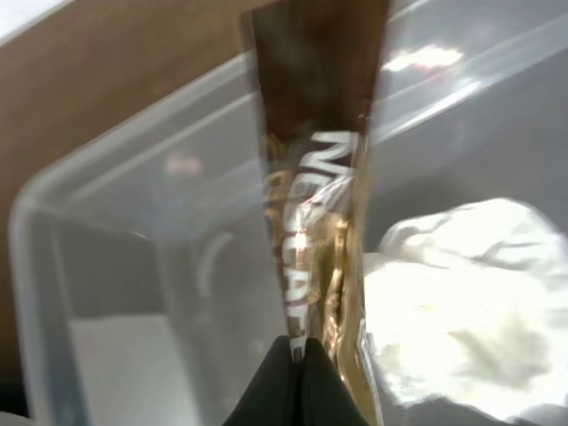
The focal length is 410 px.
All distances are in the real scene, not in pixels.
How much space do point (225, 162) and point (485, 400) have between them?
0.530 ft

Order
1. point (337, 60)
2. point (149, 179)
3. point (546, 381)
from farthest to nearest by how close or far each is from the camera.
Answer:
1. point (149, 179)
2. point (546, 381)
3. point (337, 60)

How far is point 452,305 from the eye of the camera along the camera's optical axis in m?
0.165

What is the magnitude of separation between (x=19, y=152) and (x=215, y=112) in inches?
8.95

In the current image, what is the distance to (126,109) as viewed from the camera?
0.292 metres

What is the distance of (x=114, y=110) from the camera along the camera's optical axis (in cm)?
29.5

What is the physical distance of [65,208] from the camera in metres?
0.168

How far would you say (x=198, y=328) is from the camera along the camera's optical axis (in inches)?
9.29

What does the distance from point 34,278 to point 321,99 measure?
0.125 meters

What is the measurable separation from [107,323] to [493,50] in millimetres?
236

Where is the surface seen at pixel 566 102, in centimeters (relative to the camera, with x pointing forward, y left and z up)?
(20.9, -15.0, 5.9)

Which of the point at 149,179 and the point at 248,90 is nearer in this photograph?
the point at 248,90

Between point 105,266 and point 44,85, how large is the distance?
210 mm

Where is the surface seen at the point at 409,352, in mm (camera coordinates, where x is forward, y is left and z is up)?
(168, -52, -58)

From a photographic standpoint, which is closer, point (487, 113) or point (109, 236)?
point (109, 236)

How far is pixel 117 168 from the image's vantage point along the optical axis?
16.9cm

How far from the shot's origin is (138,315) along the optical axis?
0.203 m

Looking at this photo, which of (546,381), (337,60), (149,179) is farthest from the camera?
(149,179)

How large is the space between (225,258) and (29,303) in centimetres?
10.9

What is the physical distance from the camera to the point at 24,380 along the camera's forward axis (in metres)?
0.246

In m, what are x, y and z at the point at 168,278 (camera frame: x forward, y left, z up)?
(0.250, 0.070, -0.040)

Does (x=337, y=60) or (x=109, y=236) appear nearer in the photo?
(x=337, y=60)

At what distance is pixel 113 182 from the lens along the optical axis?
7.02 inches
